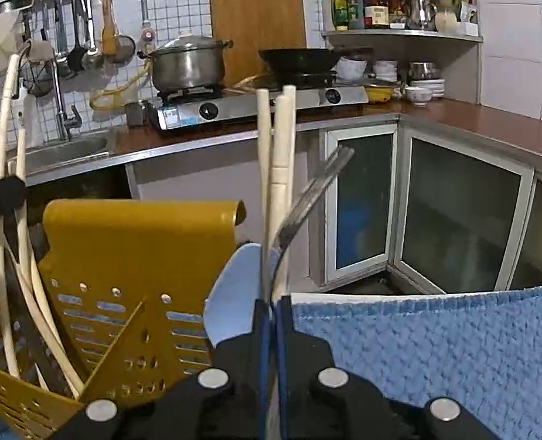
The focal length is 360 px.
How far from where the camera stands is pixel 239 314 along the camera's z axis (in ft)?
0.494

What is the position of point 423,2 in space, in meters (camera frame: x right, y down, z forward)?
(0.650, -0.923, 1.232)

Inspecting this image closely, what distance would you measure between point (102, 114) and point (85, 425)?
145.2 cm

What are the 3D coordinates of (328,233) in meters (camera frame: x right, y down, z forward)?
(0.202, 0.048, 1.264)

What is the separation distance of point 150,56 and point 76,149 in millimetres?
382

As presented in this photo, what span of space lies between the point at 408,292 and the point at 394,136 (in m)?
0.613

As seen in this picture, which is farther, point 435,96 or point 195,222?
point 435,96

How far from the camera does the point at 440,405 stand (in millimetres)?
66

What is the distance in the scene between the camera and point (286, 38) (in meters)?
1.464

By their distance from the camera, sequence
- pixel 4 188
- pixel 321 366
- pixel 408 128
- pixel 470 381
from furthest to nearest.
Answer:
1. pixel 408 128
2. pixel 470 381
3. pixel 4 188
4. pixel 321 366

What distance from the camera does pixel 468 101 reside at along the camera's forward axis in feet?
4.759

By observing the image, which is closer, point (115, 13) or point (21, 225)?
point (21, 225)

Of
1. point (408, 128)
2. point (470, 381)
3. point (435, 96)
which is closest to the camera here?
point (470, 381)

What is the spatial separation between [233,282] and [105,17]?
140.2 centimetres

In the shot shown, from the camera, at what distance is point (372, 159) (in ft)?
3.966

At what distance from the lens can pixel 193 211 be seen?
5.87 inches

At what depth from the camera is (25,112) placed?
1.119m

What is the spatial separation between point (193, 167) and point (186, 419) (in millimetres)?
999

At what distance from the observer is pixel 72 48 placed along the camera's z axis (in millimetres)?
1062

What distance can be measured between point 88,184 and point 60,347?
912mm

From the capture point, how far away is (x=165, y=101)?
106.7 cm

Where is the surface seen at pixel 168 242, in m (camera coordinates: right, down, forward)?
(-0.044, 0.010, 0.150)

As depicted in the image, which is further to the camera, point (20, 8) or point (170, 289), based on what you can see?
point (20, 8)
